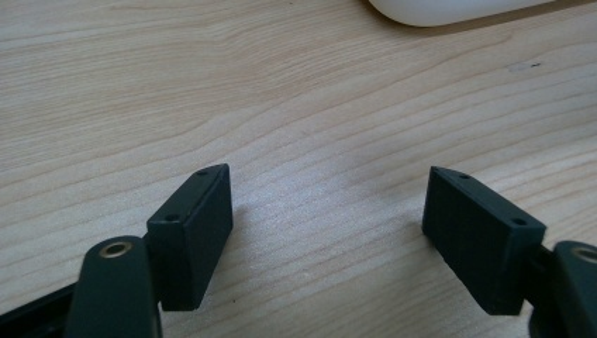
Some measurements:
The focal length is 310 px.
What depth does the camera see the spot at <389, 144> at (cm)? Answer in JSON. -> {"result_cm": 12.4}
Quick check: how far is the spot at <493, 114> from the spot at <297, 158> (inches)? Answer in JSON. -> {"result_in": 3.5}
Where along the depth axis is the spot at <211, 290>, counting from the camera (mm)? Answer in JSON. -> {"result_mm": 97}
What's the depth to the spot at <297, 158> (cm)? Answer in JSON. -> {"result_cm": 12.1}
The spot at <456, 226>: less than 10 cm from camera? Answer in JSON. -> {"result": true}
